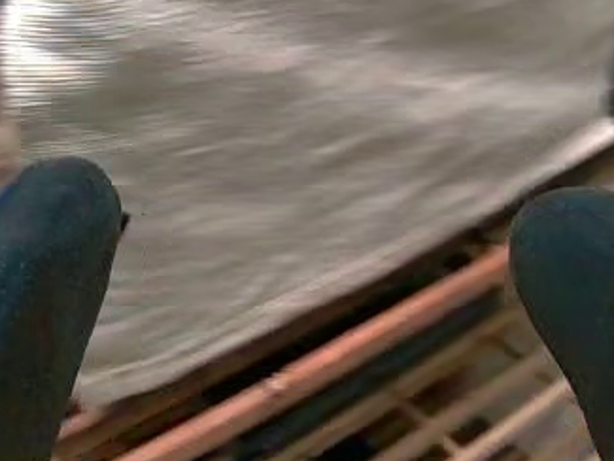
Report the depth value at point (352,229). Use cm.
Point (352,229) sits about 32.9 cm away.

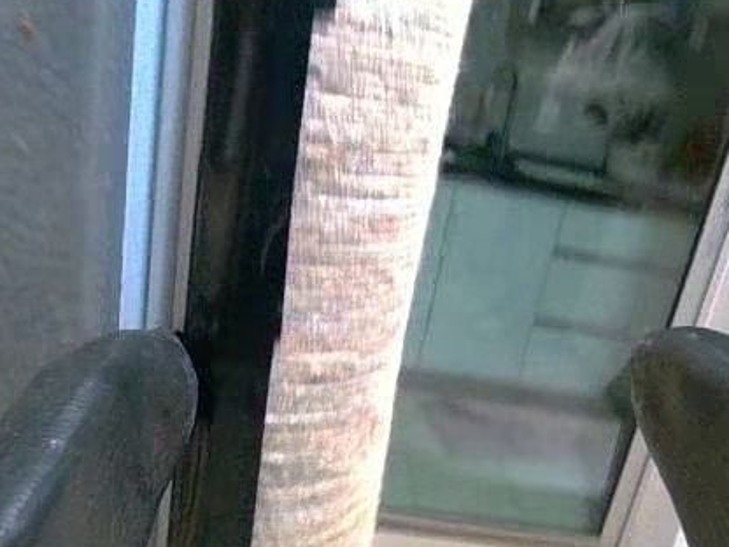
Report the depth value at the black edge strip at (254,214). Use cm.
The black edge strip at (254,214) sits about 9.1 cm away.

